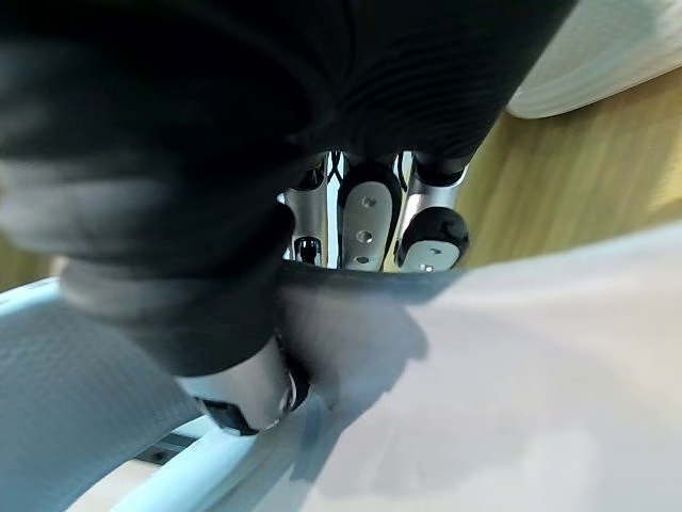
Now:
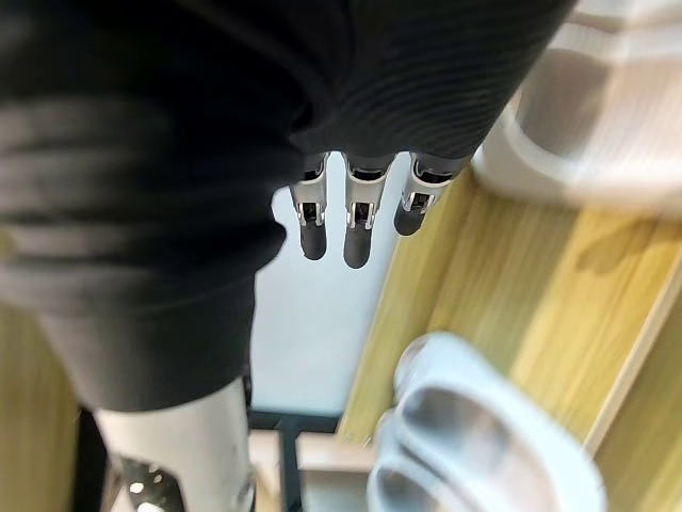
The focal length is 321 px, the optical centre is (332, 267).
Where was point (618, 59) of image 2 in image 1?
out of view
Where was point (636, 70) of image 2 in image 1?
out of view
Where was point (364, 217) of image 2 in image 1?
moved
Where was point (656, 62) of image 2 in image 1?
out of view
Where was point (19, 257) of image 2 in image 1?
on the gripper
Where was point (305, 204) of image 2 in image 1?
moved
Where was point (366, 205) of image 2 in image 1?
moved
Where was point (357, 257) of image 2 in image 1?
moved
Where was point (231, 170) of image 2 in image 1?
on the gripper
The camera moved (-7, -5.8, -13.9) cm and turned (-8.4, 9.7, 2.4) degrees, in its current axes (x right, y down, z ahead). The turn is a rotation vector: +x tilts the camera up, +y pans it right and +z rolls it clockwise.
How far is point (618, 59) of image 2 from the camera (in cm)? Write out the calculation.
In image 1: out of view, so can't triangulate
Depth by eye ~ 19.9 cm
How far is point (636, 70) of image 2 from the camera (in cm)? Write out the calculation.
In image 1: out of view, so can't triangulate
Depth by eye ~ 18.8 cm
